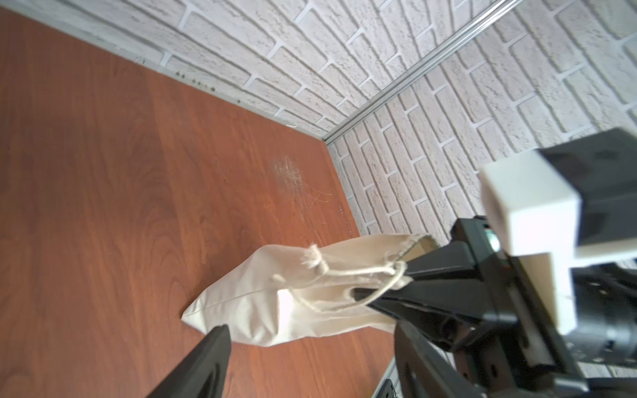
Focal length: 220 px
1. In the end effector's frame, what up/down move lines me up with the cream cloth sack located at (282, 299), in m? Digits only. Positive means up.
-0.074
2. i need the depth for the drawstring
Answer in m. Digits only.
0.144
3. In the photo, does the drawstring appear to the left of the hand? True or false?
false
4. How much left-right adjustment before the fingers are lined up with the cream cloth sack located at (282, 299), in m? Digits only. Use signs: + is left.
0.029
